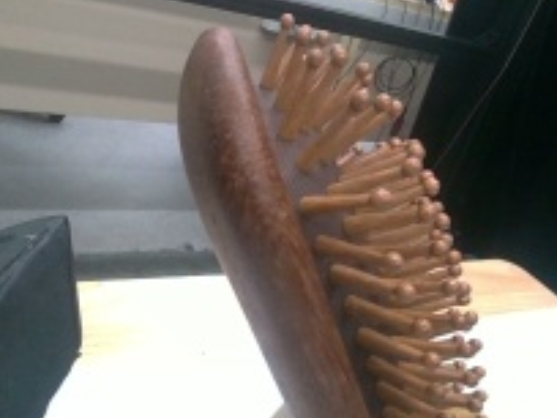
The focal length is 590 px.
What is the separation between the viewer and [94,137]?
198.0 cm

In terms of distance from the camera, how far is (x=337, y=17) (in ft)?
3.62

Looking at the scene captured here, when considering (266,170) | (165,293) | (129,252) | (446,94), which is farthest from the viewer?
(129,252)

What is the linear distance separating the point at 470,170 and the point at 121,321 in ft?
3.82

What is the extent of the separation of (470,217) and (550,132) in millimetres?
276

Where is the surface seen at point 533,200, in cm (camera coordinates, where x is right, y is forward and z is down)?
(64.1, 147.3, -2.1)

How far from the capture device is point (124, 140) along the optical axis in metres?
2.02

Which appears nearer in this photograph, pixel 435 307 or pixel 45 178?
pixel 435 307

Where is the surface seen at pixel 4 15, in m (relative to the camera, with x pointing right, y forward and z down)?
(-0.535, 1.155, -0.379)

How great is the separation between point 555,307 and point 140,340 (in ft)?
1.18

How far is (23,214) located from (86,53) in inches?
18.77

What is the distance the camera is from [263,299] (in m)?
0.09

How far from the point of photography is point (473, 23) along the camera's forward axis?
127.1 cm

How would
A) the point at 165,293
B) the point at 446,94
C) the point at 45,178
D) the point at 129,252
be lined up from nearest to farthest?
the point at 165,293
the point at 446,94
the point at 129,252
the point at 45,178

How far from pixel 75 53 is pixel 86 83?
7.3cm

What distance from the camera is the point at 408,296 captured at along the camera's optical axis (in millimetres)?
87

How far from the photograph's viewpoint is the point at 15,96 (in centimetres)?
125.8

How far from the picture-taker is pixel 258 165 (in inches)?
3.19

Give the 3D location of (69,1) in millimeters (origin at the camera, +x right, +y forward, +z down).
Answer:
(-419, 1187, -417)

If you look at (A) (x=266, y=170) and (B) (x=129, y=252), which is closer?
(A) (x=266, y=170)

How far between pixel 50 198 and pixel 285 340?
64.07 inches

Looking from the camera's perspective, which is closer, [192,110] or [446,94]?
[192,110]

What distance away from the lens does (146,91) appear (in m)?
1.37
